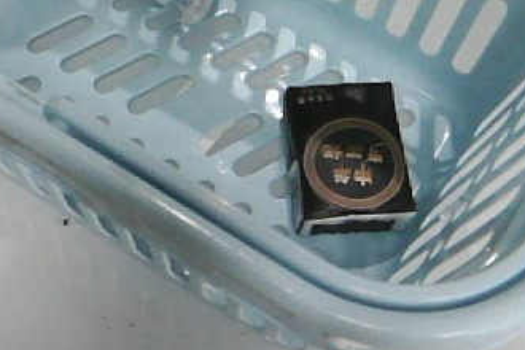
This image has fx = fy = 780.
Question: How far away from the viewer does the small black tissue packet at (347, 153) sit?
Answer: Its depth is about 38.1 cm.

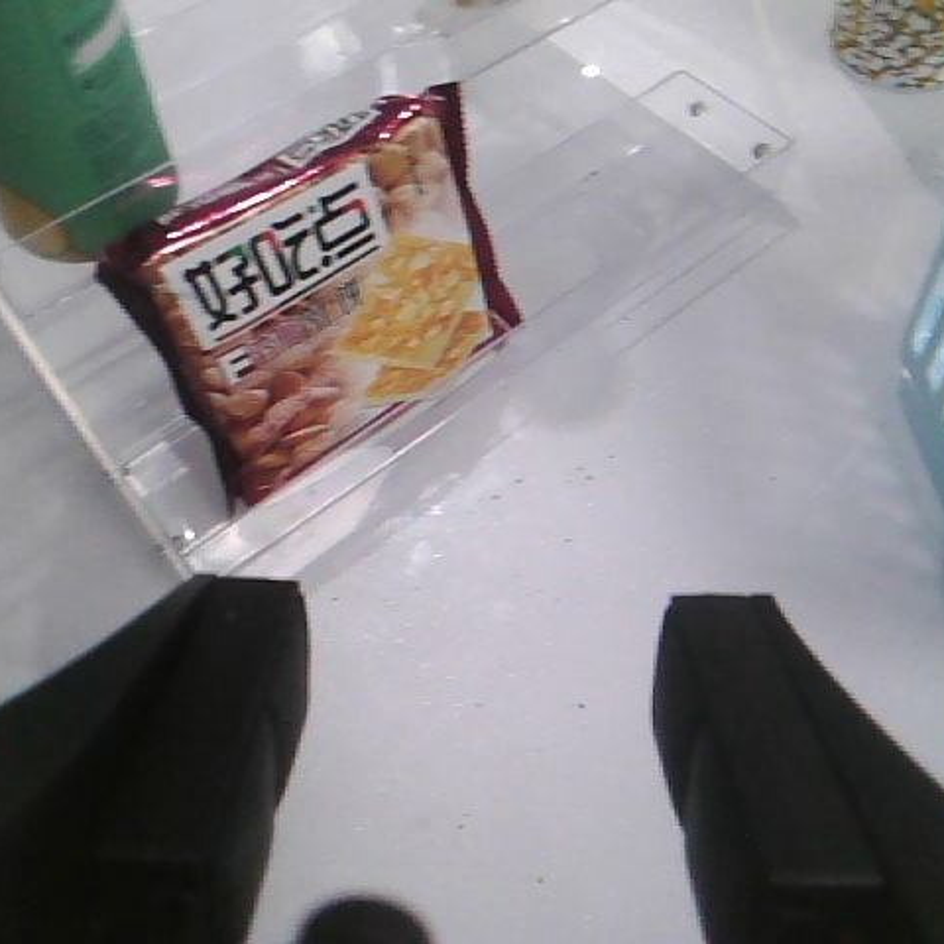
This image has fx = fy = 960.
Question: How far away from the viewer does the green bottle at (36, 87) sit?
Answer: Its depth is about 29.2 cm.

